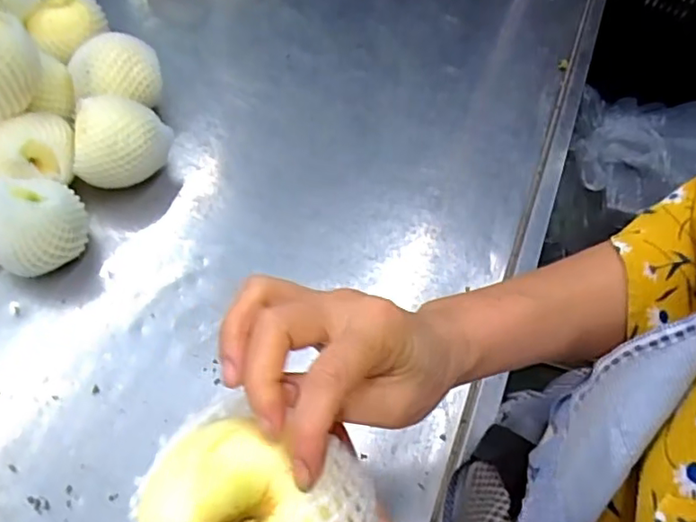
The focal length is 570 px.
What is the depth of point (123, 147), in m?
0.551
